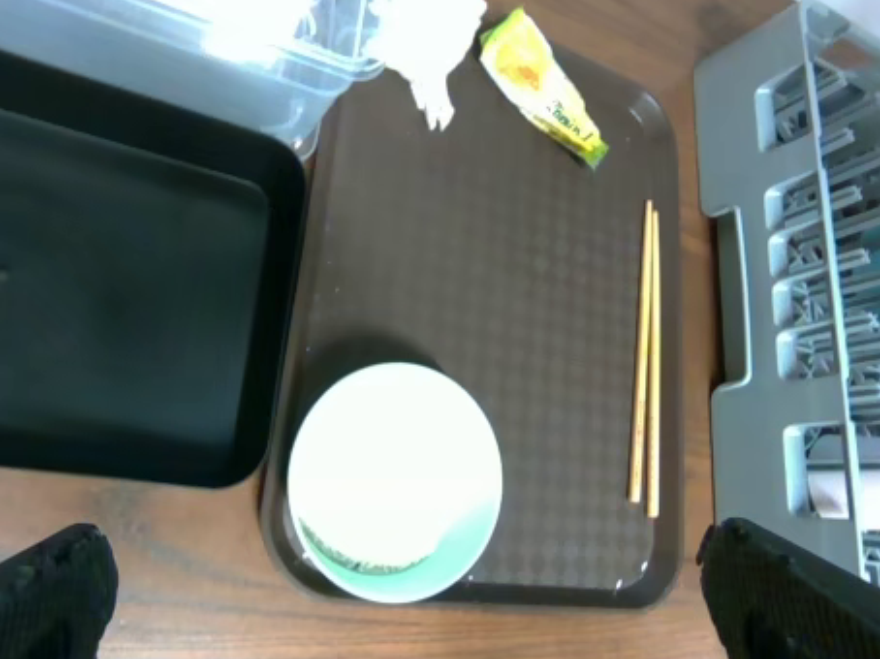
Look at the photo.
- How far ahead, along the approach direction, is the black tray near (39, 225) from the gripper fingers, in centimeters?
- About 23.4 centimeters.
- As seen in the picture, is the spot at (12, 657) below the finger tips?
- Yes.
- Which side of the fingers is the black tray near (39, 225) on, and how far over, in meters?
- Left by 0.184 meters.
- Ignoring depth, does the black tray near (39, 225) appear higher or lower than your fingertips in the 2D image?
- Higher.
